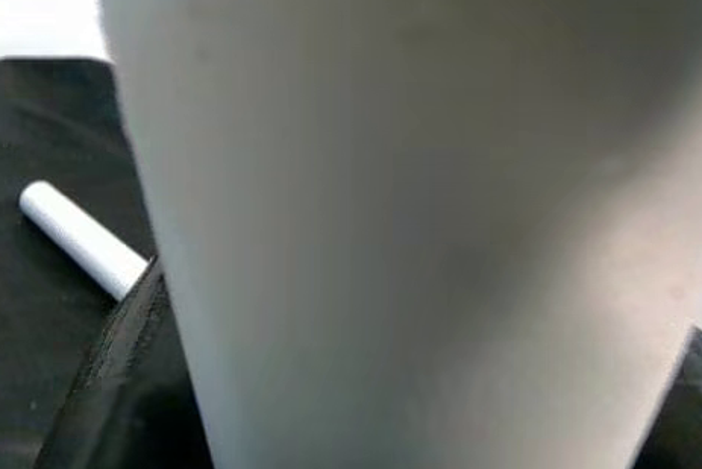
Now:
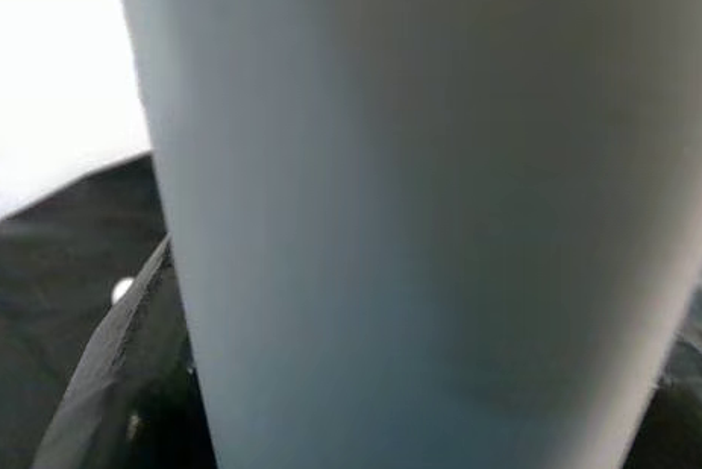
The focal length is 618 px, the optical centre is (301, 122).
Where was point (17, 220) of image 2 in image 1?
out of view
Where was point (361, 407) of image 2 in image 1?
out of view
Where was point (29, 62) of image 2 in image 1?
out of view
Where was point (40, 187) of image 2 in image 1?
out of view
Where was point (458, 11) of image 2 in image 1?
out of view
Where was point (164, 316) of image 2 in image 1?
on the gripper
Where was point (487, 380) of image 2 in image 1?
out of view
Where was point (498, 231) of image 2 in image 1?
out of view
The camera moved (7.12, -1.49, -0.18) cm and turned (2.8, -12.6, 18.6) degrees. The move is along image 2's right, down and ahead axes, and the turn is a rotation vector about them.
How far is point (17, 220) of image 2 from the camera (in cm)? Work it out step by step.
Match in image 1: out of view, so can't triangulate
Depth ≈ 57.1 cm
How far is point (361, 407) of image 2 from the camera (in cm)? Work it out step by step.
Match in image 1: out of view, so can't triangulate
Depth ≈ 5.5 cm
